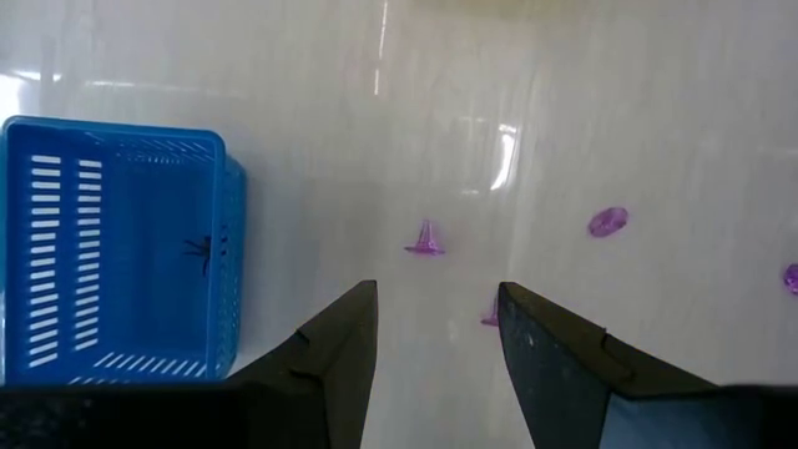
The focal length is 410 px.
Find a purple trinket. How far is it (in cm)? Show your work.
Position in the image: (611, 218)
Opposite edges: (588, 231), (627, 212)
Size in pixels = √((627 − 588)² + (231 − 212)²) = 43 px
True size ≈ 2.6 cm
Distance = focal length × true size ÷ size in pixels = 410 × 2.6 ÷ 43 = 24.8 cm
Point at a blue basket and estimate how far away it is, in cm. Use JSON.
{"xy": [122, 191], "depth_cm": 25.3}
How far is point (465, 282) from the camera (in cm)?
25.3
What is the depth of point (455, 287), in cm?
25.4
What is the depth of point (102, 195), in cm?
25.0
